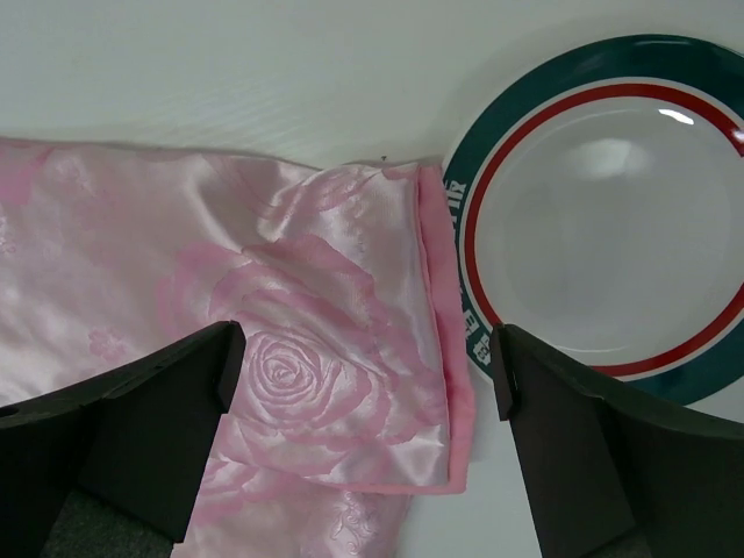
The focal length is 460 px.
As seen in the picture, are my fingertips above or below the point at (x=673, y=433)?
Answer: Above
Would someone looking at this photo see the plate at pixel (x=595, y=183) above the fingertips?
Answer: Yep
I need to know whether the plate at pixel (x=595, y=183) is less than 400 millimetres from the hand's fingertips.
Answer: Yep
